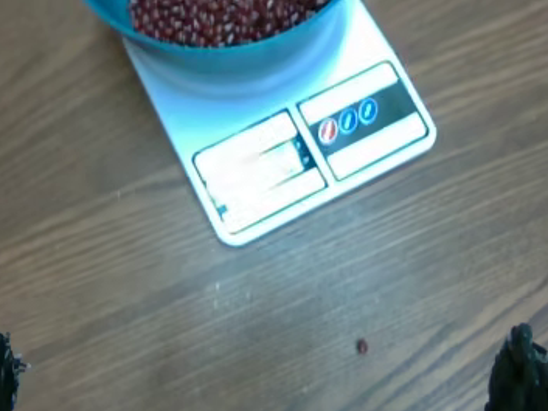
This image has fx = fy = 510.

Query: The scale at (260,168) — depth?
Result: 31 cm
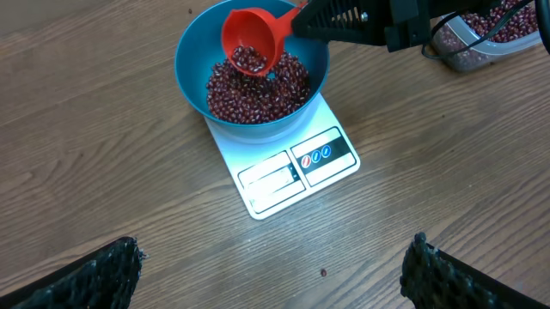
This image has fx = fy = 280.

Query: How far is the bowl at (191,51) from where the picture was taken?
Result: 33 cm
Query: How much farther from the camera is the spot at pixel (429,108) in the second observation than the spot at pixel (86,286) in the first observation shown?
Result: 7 cm
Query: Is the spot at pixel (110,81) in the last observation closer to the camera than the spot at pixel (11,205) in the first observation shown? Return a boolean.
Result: false
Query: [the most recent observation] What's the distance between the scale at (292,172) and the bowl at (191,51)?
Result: 19 cm
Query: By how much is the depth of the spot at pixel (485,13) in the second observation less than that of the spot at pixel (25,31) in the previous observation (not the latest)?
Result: 16 cm
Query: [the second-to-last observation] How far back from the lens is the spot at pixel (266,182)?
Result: 31 cm
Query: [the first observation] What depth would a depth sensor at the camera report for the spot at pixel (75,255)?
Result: 32 cm
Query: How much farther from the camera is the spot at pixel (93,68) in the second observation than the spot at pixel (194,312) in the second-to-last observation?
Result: 11 cm
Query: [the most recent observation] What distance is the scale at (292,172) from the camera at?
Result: 35 cm
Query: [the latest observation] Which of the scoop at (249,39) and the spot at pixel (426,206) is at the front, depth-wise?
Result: the scoop at (249,39)
